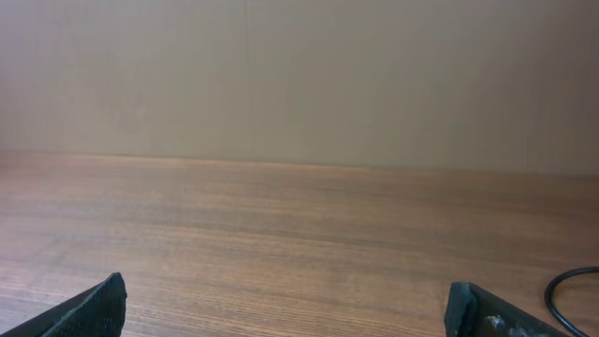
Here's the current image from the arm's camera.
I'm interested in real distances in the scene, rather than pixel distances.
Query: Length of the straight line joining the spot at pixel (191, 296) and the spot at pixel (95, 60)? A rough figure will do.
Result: around 0.53 metres
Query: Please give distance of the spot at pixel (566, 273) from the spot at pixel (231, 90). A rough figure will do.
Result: around 0.54 metres
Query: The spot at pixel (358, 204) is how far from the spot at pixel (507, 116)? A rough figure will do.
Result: around 0.29 metres
